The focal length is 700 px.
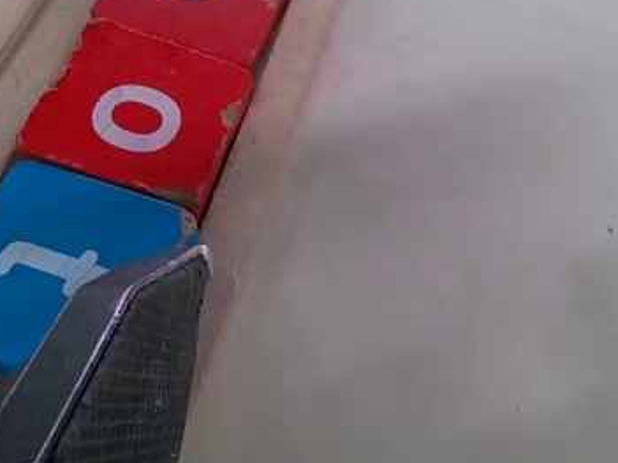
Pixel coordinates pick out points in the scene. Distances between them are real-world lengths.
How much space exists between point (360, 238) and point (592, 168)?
0.187 ft

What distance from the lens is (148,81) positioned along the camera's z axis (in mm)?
122

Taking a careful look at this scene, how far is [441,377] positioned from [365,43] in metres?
0.07

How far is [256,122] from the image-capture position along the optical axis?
13.2 cm

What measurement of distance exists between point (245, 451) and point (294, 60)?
0.08 m

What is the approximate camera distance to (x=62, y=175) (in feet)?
0.36

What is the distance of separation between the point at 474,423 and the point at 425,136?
0.06 m

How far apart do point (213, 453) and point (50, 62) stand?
0.07 meters

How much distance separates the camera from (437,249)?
130 mm

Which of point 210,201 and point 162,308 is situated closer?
point 162,308

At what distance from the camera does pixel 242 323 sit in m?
0.11

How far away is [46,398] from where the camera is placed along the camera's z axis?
6.3 cm

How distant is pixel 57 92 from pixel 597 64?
4.78 inches

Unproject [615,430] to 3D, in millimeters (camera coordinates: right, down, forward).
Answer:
(53, 34, 118)

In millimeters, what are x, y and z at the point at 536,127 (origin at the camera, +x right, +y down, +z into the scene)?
(49, -23, 149)

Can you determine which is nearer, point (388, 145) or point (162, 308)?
point (162, 308)

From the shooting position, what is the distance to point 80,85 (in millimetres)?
119

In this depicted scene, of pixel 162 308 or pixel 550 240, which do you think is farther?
pixel 550 240

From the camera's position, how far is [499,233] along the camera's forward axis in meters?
0.13

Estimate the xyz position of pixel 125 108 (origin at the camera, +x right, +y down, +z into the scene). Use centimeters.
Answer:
(-3.1, -2.1, 11.8)

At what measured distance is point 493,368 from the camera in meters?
0.12
